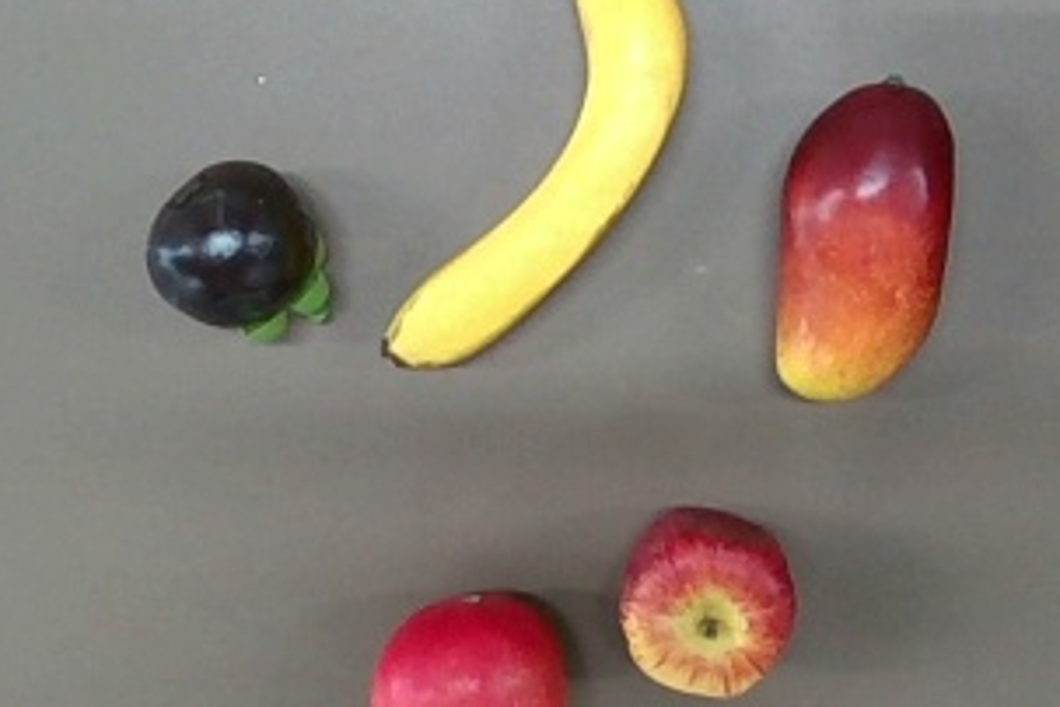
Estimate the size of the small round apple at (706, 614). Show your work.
Physical size ≈ 6.9 cm
Opposite edges: (706, 509), (706, 694)
Apparent size = 694 − 509 = 185 px
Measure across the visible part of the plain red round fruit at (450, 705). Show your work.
Physical size ≈ 7.2 cm
Opposite edges: (372, 705), (564, 705)
Apparent size = 564 − 372 = 192 px
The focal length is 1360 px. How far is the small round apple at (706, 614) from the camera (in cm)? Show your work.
Depth = focal length × physical size ÷ apparent size = 1360 × 6.9 ÷ 185 = 50.7 cm
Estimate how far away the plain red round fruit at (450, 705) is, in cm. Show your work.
Depth = focal length × physical size ÷ apparent size = 1360 × 7.2 ÷ 192 = 51.0 cm
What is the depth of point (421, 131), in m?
0.53
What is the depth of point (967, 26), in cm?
52.5
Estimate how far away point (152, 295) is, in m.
0.54
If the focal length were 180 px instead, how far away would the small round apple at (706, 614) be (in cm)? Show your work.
Depth = focal length × physical size ÷ apparent size = 180 × 6.9 ÷ 185 = 6.7 cm
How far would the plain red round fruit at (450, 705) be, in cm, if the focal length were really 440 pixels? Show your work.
Depth = focal length × physical size ÷ apparent size = 440 × 7.2 ÷ 192 = 16.5 cm
